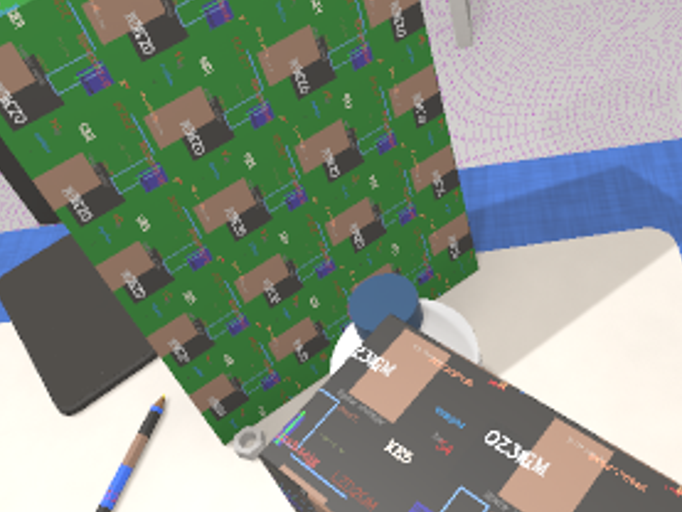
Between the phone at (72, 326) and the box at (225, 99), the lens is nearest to the box.
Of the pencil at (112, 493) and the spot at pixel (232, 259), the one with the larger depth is the pencil at (112, 493).
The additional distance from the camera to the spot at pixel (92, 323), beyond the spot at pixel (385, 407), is 343 millimetres.
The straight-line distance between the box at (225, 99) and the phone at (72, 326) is 280 millimetres.
